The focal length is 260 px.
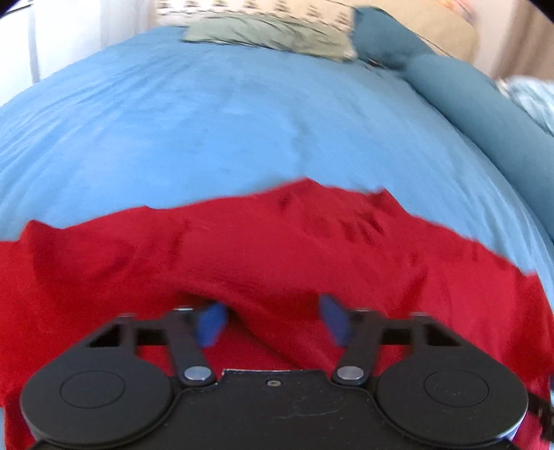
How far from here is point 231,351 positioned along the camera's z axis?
127mm

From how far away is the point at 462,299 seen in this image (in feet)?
0.553

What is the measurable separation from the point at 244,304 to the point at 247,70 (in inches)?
20.55

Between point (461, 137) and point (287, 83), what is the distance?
0.435m

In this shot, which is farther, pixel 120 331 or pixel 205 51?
pixel 205 51

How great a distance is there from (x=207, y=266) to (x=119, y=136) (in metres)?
0.215

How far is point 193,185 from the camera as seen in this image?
20.7 centimetres

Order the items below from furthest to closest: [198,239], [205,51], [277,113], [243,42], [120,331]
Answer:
[243,42], [205,51], [277,113], [198,239], [120,331]

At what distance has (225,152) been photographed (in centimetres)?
24.5

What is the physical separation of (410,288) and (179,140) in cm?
25.9

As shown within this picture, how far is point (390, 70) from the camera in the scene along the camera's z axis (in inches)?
32.95

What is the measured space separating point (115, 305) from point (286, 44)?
95.1 centimetres

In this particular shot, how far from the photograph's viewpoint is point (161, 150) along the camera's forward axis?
0.231m

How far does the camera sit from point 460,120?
51.4 centimetres

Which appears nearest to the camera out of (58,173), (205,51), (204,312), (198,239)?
(204,312)

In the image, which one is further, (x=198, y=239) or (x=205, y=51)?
(x=205, y=51)

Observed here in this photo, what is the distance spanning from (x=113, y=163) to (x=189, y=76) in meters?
0.298

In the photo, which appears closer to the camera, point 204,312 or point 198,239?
point 204,312

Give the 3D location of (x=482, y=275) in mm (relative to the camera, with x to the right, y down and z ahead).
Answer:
(206, 34, 194)

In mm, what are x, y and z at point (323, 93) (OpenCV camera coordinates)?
(93, -282, 432)

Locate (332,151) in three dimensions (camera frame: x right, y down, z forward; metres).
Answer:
(0.067, -0.105, 0.285)

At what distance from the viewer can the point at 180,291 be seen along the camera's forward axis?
0.438 feet

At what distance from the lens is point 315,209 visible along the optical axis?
20.6cm
